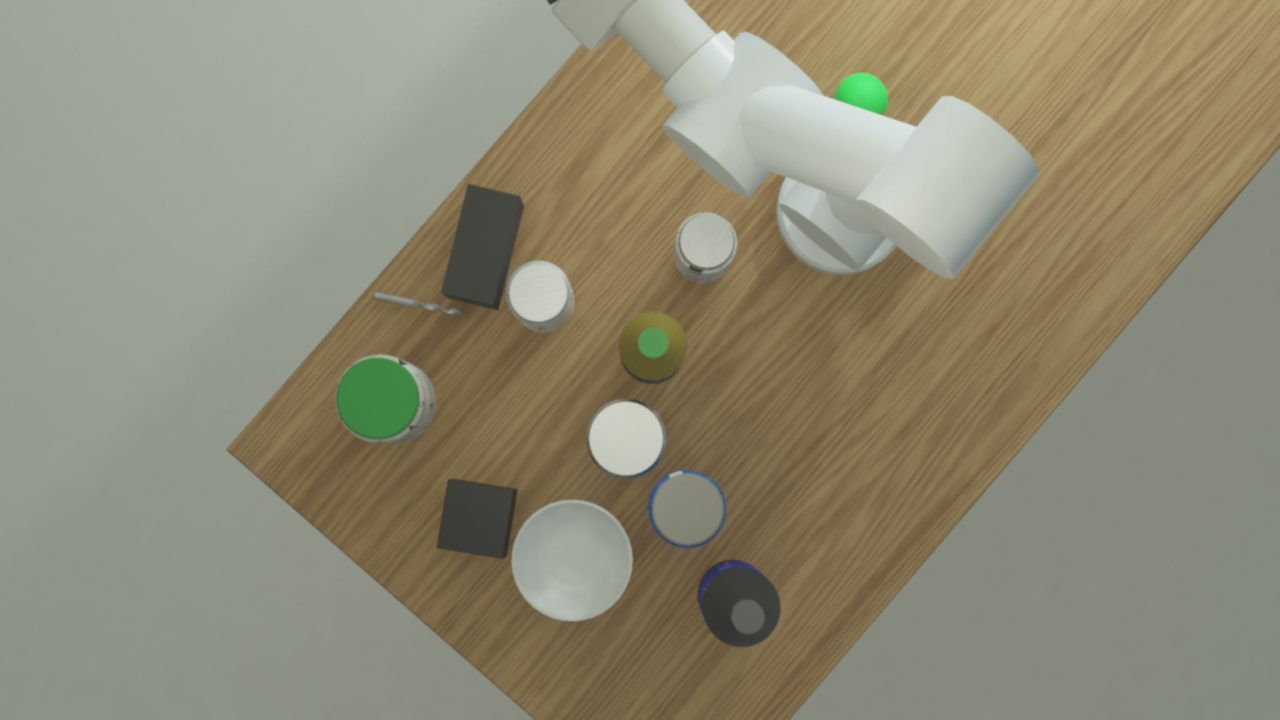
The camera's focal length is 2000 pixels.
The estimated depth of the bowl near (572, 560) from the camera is 213cm.
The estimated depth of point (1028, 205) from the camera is 215cm.
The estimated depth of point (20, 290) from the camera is 277cm.
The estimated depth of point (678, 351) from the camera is 201cm.
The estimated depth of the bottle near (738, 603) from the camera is 184cm.
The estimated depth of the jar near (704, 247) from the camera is 201cm.
